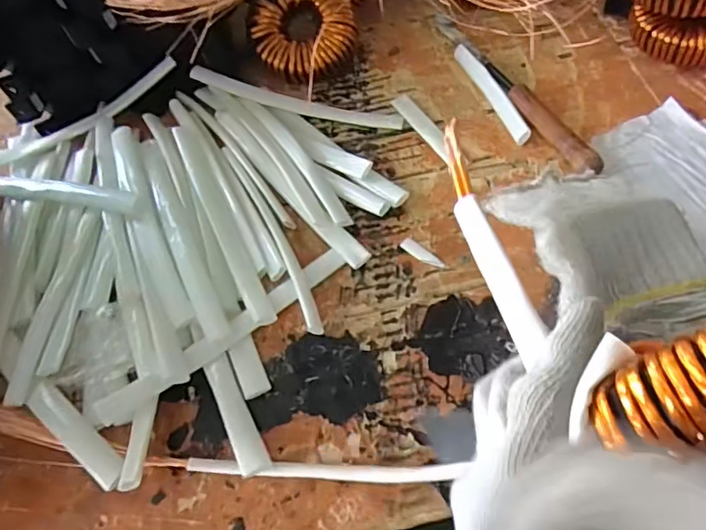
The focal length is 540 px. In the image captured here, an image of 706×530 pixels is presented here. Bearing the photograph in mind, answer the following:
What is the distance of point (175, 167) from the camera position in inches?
19.86

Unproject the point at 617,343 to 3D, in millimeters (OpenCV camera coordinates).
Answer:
(106, 32, 204)

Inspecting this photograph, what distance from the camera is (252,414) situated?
0.39 meters

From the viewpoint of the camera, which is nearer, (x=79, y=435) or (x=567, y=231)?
(x=567, y=231)

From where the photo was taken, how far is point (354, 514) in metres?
0.35

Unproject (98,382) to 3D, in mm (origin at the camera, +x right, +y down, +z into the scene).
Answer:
(-180, 85, 415)

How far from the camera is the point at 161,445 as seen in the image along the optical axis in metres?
0.40

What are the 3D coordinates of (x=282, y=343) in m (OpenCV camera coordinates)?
(-0.052, 0.060, 0.422)

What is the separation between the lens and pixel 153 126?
0.54 m

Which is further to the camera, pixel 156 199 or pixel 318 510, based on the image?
pixel 156 199

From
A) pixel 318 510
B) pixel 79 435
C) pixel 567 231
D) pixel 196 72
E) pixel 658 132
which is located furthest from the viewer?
pixel 196 72

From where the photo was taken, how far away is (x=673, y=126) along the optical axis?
0.47m

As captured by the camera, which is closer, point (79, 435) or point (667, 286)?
point (667, 286)

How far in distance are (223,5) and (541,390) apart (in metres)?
0.40

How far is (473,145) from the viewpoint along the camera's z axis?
49.8 centimetres

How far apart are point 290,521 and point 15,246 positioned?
33.0 centimetres

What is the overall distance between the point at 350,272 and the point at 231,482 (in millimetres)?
176

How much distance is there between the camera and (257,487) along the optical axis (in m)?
0.37

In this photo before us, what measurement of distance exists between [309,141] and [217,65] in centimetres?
15.1

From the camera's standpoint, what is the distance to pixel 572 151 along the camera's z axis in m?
0.45

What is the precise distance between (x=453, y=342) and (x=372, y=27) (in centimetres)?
40.3

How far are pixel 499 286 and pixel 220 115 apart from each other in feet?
1.25

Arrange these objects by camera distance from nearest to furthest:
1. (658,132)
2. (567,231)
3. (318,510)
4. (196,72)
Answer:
(567,231), (318,510), (658,132), (196,72)
